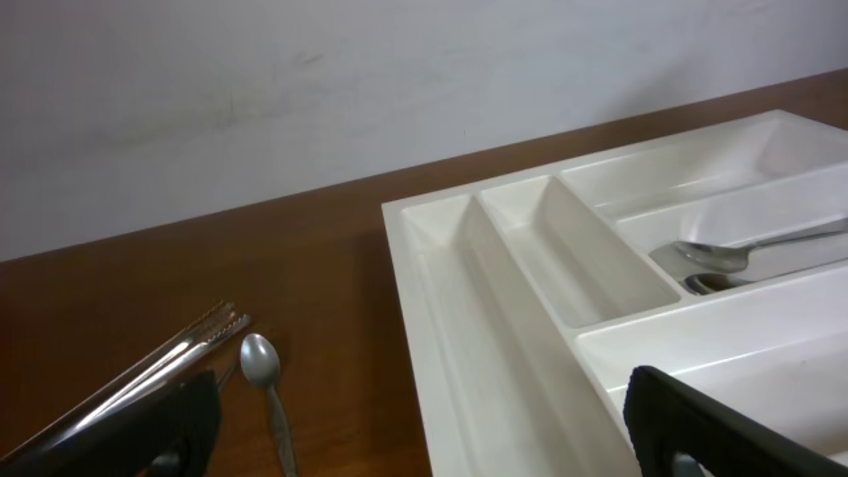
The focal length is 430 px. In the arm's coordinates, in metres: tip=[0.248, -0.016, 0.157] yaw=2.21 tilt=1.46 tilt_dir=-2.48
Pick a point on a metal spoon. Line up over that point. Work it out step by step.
Metal spoon: at (722, 259)
Going straight down, the gripper lands: below the image
Gap right in the image ≈ 0.219 m
Gap up in the image ≈ 0.223 m
Image right, in the arm's axes = (cos(yaw), sin(yaw)) = (cos(2.21), sin(2.21)) = (-0.597, 0.803)
Image up, in the arm's axes = (-sin(yaw), cos(yaw)) = (-0.803, -0.597)
Move = gap right × image right + gap up × image up = 0.219 × (-0.597, 0.803) + 0.223 × (-0.803, -0.597) = (-0.310, 0.043) m
New position = tip + move = (0.248, -0.016) + (-0.310, 0.043) = (-0.062, 0.027) m
Distance to move = √((-0.310)² + 0.043²) = 0.313 m
Lined up before moving (within 0.02 m)? 0.313 ≥ 0.02, so no
